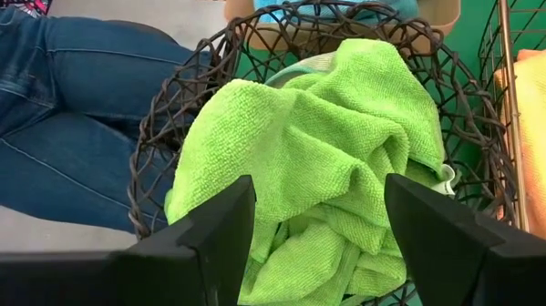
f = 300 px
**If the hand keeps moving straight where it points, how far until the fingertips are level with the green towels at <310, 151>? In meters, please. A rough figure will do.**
0.08 m.

